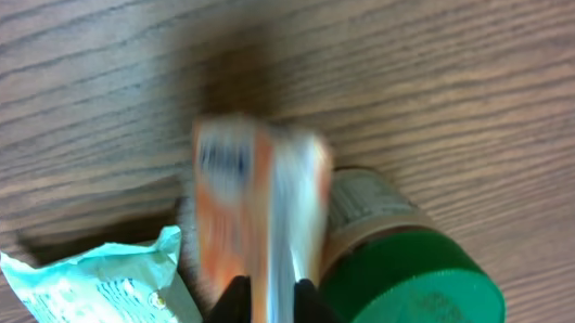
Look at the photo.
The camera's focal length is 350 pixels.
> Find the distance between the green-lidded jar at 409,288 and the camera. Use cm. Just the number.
11.3
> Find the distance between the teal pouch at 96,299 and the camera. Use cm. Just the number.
15.6
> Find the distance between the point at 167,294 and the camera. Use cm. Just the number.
16.8
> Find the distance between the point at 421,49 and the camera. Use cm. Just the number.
17.2
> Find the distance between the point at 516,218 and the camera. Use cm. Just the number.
23.0
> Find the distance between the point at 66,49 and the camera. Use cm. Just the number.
13.9
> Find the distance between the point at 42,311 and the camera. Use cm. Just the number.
15.6
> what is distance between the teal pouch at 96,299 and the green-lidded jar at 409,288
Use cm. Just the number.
13.5
